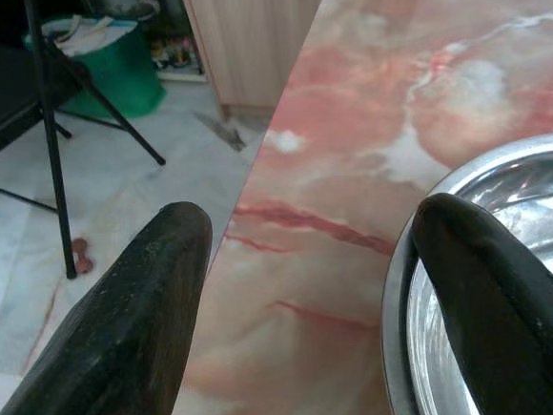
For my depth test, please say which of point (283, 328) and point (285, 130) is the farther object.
Comparing how far point (283, 328) and point (285, 130) are from the camera, the farther is point (285, 130).

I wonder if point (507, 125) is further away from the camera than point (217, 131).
nope

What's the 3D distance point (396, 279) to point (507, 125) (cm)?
Measured point to point, point (396, 279) and point (507, 125) are 13.7cm apart.

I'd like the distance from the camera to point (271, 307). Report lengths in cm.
From the viewpoint of this photo, point (271, 307) is 15.0cm away.

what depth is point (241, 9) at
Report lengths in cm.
The camera sees point (241, 9) at a depth of 95.1cm.

